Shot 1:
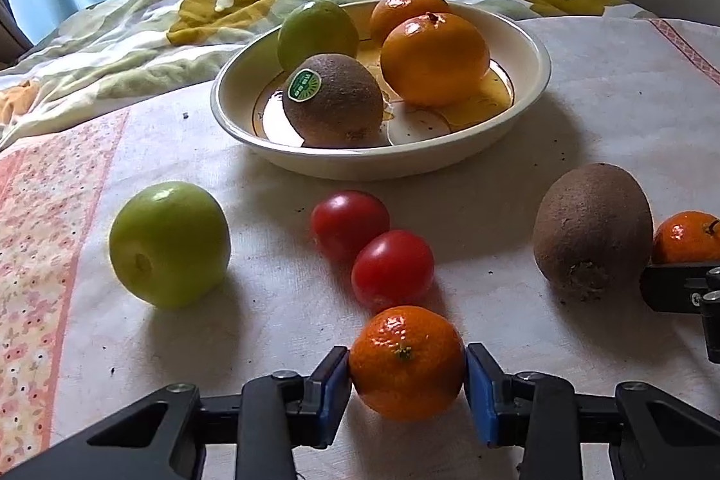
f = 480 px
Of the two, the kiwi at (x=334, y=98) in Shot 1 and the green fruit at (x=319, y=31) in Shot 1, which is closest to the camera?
the kiwi
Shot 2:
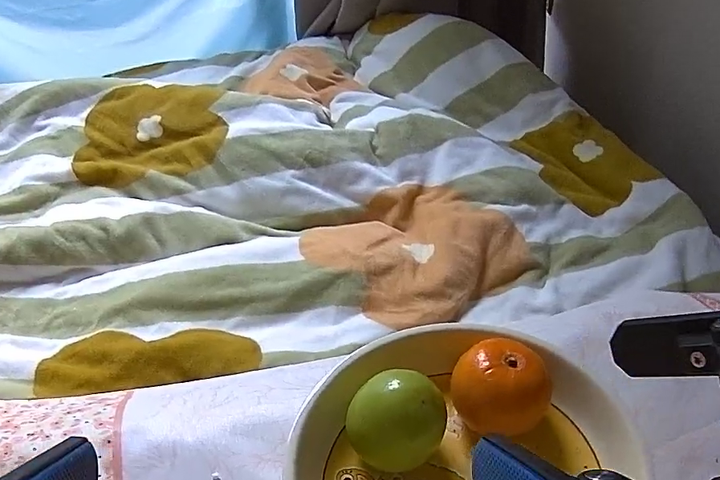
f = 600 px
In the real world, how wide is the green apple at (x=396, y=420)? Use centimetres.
approx. 5.3 cm
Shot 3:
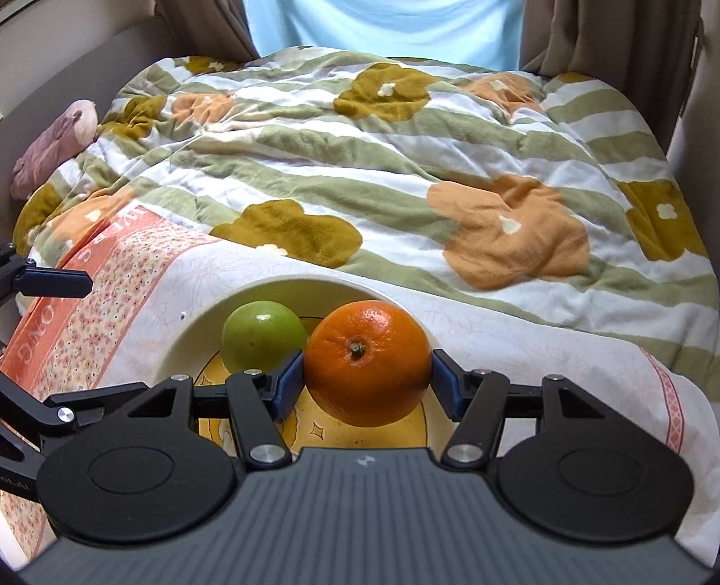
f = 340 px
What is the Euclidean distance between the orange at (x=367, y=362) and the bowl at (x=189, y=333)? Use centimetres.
approx. 15.1 cm
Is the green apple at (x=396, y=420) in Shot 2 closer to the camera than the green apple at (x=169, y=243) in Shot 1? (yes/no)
no
